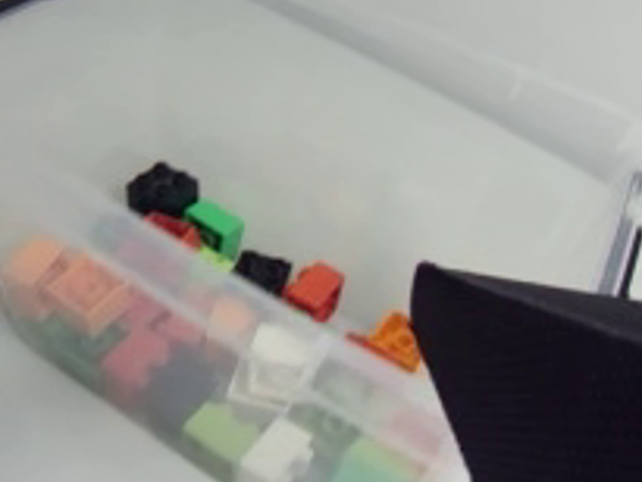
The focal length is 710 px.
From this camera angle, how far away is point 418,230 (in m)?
0.371

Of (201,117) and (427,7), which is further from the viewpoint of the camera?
(427,7)

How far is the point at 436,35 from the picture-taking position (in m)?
0.317

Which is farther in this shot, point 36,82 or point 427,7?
point 427,7

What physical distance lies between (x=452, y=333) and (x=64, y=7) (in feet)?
0.940

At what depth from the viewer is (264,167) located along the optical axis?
15.77 inches

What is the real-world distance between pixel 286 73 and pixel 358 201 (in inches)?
3.07

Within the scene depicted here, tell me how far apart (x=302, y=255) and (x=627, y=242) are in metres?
0.210

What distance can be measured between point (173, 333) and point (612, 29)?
16.62 inches

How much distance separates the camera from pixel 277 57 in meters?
0.362

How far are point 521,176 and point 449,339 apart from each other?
242mm

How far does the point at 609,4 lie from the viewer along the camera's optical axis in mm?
494

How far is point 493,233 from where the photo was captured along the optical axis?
349 mm

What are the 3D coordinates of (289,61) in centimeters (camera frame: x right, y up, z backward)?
(-1.6, 9.3, -35.9)

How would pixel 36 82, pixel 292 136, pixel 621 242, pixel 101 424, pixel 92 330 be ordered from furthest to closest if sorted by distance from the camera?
pixel 292 136
pixel 101 424
pixel 36 82
pixel 92 330
pixel 621 242

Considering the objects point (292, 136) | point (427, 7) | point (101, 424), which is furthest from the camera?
point (427, 7)

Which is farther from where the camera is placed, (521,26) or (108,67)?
(521,26)

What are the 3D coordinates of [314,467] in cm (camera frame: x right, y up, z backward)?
(0.0, -8.5, -25.7)

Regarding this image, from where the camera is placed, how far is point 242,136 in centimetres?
39.9

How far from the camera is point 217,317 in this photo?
199 millimetres

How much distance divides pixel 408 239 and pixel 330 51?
0.349 ft

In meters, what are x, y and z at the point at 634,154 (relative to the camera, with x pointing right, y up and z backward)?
(0.133, 0.031, -0.279)

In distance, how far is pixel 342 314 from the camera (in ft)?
1.393
